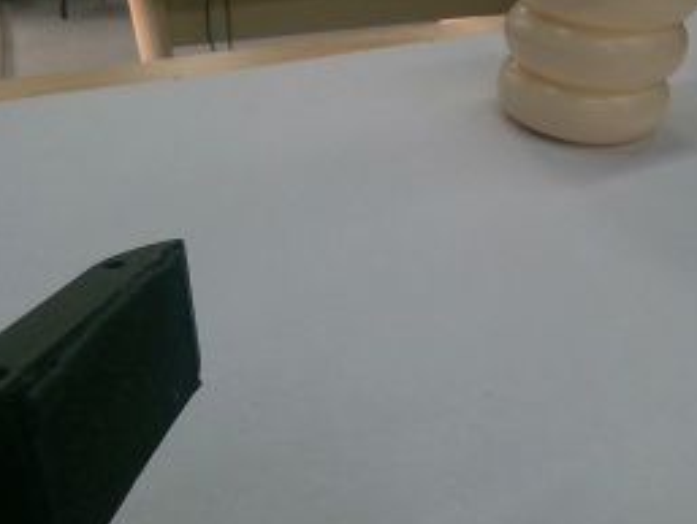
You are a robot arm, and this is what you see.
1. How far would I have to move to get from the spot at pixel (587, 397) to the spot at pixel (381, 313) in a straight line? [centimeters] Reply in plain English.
Straight-line distance, the spot at pixel (587, 397) to the spot at pixel (381, 313): 7.9 cm.
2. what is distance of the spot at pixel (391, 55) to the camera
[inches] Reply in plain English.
The spot at pixel (391, 55) has a depth from the camera of 17.6 in.
